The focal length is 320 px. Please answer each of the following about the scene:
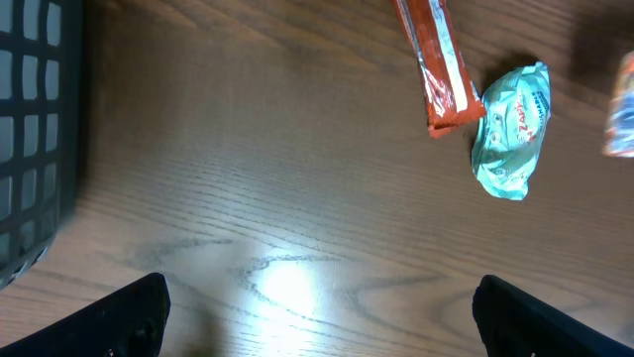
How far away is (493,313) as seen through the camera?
86mm

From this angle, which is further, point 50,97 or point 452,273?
point 452,273

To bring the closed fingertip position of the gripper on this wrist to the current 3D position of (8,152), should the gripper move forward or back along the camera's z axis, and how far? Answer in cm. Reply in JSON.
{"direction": "forward", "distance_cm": 8.9}

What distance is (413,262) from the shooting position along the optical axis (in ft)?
1.097

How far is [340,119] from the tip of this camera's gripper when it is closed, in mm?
221

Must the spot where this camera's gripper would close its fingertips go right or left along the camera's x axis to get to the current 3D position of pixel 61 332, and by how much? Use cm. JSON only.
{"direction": "left", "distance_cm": 4.9}

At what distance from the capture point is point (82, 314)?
2.67 inches

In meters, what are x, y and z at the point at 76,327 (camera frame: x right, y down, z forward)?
(-0.049, 0.030, 0.064)

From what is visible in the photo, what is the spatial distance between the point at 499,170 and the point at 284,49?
0.716ft

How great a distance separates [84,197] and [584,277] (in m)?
0.524

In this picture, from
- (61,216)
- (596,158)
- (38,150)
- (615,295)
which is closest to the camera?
(38,150)

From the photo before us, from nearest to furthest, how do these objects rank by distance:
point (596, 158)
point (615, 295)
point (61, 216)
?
point (61, 216) < point (596, 158) < point (615, 295)

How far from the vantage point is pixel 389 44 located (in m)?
0.286

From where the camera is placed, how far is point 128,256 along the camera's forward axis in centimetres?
31.0

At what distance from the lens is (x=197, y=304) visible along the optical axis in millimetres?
327

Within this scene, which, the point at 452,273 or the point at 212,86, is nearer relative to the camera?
the point at 212,86

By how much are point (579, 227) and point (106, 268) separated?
48.8 centimetres

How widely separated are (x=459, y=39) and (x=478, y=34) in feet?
0.062

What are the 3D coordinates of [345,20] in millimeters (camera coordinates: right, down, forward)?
(23, -138, 278)

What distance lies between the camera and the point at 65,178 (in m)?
0.265

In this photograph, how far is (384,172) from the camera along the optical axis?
0.311m

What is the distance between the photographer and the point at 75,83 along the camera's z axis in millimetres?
260

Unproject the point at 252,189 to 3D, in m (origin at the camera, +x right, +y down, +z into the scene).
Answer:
(-0.063, 0.010, 0.305)

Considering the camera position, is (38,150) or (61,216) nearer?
(38,150)

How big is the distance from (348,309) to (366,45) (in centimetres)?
26.3

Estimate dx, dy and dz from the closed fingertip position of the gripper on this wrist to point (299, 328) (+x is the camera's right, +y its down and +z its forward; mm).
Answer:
(-20, 125, 246)
